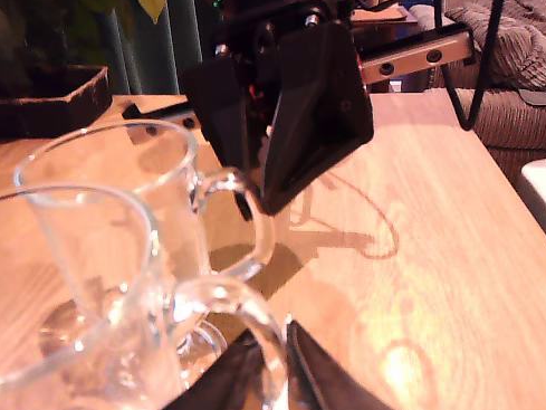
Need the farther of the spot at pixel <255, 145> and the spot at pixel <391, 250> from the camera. spot at pixel <391, 250>
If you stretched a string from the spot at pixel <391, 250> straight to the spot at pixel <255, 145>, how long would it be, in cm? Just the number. 14.7
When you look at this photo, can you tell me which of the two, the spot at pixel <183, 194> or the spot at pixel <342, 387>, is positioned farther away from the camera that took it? spot at pixel <183, 194>
